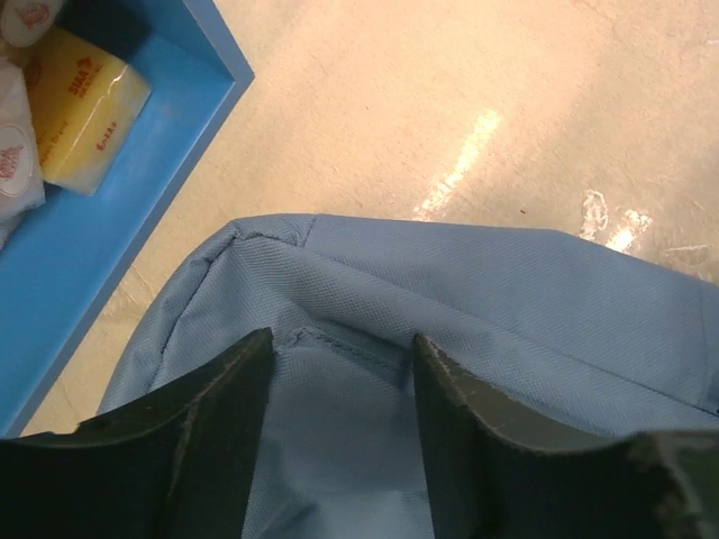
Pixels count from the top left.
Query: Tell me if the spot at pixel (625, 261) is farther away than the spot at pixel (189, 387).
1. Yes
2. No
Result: 1. Yes
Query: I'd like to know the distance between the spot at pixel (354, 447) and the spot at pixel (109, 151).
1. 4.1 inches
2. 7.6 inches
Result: 2. 7.6 inches
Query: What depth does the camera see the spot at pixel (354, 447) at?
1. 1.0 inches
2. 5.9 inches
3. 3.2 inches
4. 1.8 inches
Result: 2. 5.9 inches
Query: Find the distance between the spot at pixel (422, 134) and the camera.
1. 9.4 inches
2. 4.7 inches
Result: 1. 9.4 inches
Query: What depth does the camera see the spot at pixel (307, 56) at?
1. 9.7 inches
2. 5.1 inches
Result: 1. 9.7 inches
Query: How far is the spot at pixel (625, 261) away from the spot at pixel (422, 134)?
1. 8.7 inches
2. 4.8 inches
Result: 2. 4.8 inches
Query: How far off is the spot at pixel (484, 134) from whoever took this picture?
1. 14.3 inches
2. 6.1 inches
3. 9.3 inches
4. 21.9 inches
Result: 3. 9.3 inches
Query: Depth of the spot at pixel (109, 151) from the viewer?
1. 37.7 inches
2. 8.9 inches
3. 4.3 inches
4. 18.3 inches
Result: 2. 8.9 inches
